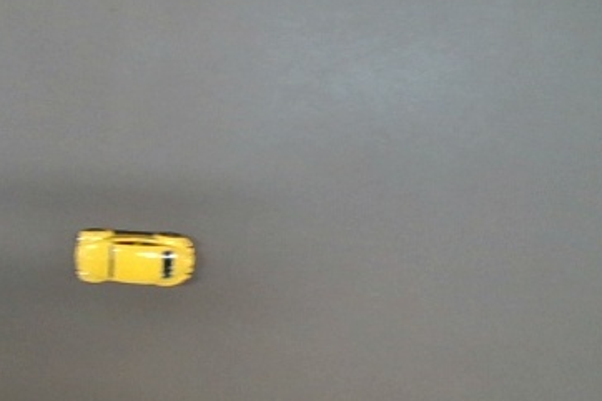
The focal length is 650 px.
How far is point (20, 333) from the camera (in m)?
0.614
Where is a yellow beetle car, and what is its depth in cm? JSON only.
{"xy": [137, 260], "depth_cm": 56.8}
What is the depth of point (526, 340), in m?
0.591
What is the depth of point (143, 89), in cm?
57.9
